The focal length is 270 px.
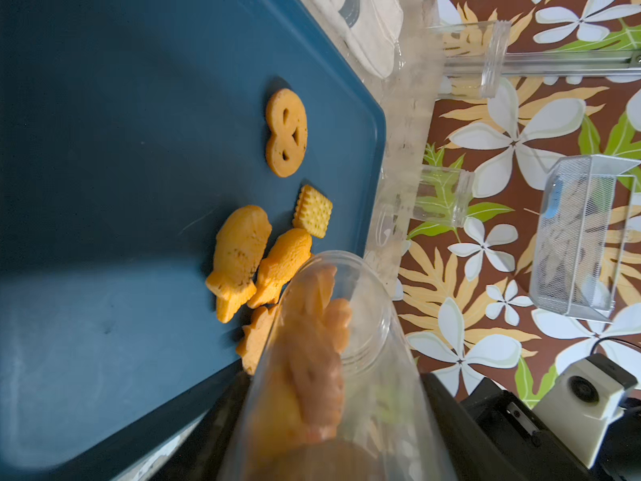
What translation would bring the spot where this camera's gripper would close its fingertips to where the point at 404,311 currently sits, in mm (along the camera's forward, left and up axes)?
(636, -227, -133)

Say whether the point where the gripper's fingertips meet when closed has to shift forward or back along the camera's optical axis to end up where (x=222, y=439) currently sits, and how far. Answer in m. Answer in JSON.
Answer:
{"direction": "back", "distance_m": 0.025}

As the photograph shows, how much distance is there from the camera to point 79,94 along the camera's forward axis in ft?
0.29

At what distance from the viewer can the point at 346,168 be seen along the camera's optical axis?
26.7 cm

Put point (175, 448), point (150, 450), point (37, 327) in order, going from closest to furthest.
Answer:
point (37, 327)
point (150, 450)
point (175, 448)

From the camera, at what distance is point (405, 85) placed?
0.39 metres

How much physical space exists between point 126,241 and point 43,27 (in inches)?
2.57

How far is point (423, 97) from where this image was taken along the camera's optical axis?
1.643 feet

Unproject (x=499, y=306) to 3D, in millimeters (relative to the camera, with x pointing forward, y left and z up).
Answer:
(616, -427, -147)

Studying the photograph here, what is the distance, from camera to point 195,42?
11.6 cm

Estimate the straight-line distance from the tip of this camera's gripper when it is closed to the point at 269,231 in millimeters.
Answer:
94

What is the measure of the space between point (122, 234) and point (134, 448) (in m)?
0.09

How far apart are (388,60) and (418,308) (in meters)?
0.59

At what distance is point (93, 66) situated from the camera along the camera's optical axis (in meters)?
0.09

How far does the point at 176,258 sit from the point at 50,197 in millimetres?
50

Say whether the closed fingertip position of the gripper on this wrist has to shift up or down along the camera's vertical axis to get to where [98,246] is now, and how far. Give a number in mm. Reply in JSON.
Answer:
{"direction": "up", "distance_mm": 47}

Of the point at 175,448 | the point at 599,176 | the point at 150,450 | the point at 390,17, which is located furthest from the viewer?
the point at 599,176

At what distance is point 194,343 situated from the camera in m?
0.15

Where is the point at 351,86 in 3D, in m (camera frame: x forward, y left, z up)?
(0.234, -0.028, 0.126)

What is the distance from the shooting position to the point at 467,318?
65.2 centimetres

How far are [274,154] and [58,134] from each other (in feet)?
0.32

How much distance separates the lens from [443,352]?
68.3 centimetres

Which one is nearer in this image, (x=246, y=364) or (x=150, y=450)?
(x=150, y=450)

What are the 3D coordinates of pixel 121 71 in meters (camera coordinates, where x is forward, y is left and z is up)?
(0.097, 0.069, 0.055)

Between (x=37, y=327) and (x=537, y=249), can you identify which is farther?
(x=537, y=249)

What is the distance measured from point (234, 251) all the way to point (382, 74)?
0.766ft
